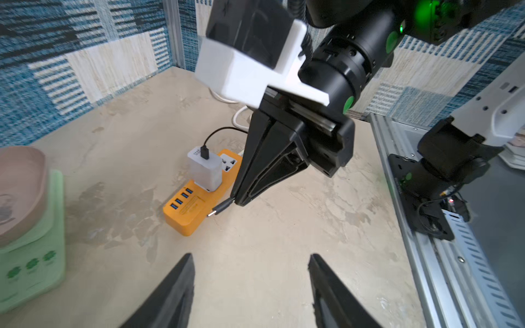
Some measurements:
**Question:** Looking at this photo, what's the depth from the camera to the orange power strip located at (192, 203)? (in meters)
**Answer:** 0.276

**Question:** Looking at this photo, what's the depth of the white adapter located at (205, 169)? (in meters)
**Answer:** 0.269

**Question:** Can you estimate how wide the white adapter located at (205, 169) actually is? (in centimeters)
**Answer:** 5.5

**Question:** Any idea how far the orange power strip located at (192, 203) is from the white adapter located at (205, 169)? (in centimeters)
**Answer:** 5.3

